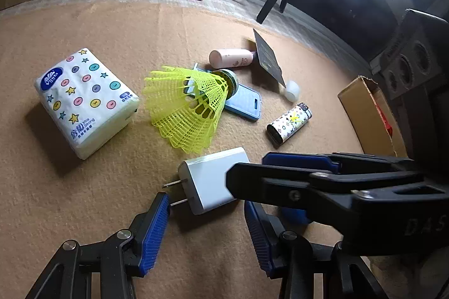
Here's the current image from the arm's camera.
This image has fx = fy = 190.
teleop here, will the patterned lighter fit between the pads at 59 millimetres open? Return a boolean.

True

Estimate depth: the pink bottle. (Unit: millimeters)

About 188 millimetres.

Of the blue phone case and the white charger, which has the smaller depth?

The white charger.

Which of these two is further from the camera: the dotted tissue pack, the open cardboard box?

The open cardboard box.

